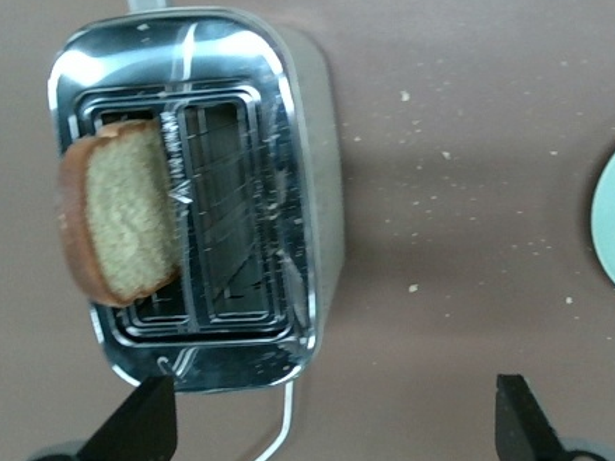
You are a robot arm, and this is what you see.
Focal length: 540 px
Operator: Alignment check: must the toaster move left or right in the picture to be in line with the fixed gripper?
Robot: Right.
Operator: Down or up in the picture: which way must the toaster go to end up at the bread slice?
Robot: Down.
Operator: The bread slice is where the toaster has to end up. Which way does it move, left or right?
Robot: Left.
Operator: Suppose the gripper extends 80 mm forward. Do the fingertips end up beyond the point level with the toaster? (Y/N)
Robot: N.
